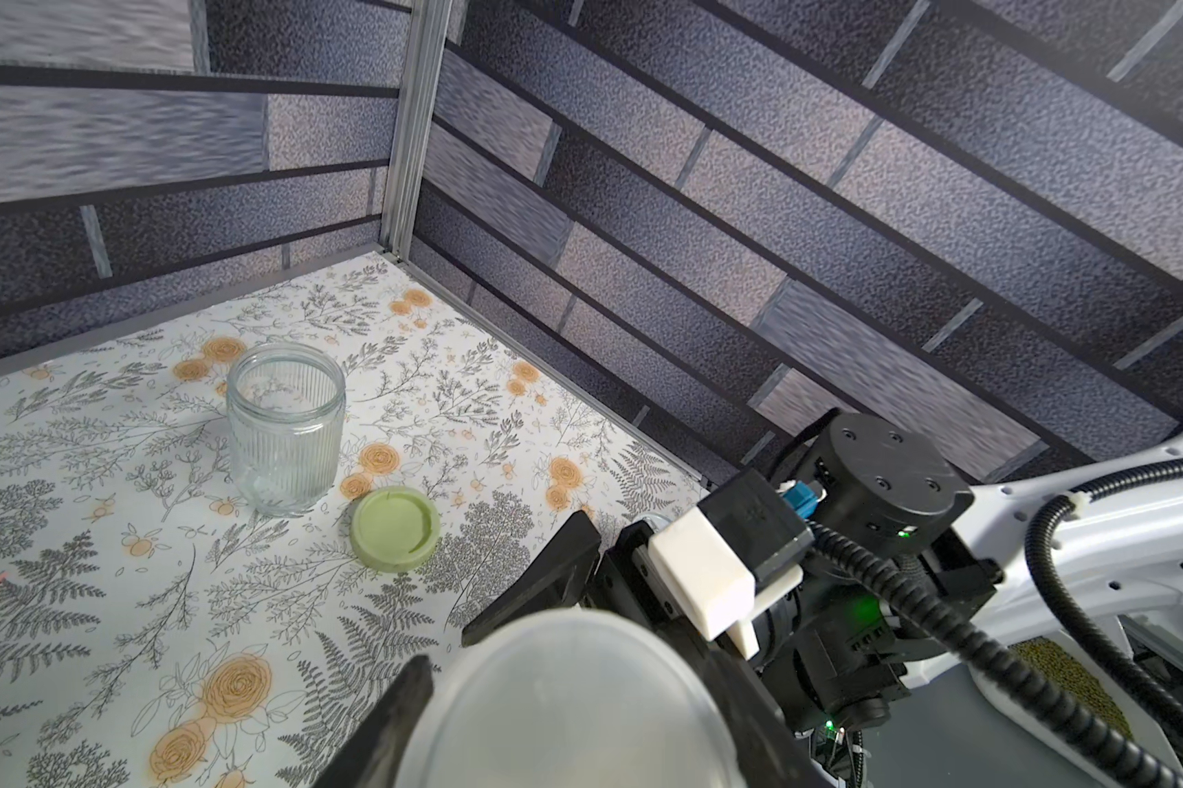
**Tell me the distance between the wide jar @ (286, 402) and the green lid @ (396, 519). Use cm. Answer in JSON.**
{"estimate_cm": 15.1}

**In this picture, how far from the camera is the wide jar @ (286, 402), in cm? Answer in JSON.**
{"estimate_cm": 34.9}

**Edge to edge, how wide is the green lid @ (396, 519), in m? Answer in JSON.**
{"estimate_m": 0.078}

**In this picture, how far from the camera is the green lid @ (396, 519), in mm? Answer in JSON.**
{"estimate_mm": 446}

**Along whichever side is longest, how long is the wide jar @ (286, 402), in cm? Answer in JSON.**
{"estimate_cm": 14.0}

